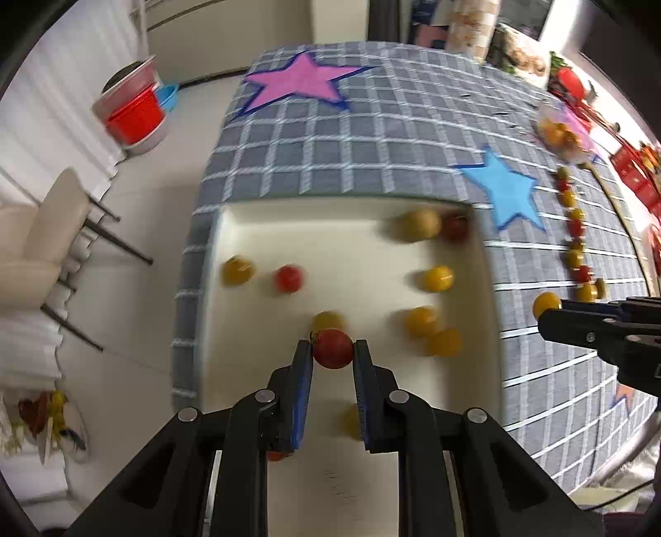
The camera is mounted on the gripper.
Horizontal move in the image needed to bring the blue star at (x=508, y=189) to the red cherry tomato at (x=334, y=347): left.
The blue star, when compared with the white tray at (x=334, y=489) in the photo, sits on the right.
Pushing the white tray at (x=334, y=489) to the blue star moves it, in depth from the camera, farther
the grey checked cloth at (x=423, y=114) is the destination; in depth from the camera, the white tray at (x=334, y=489) goes farther
The vertical direction in the picture that takes the blue star to the red cherry tomato at (x=334, y=347) is down.
the depth move for the grey checked cloth at (x=423, y=114) to reach the red cherry tomato at (x=334, y=347), relative to the camera, is closer
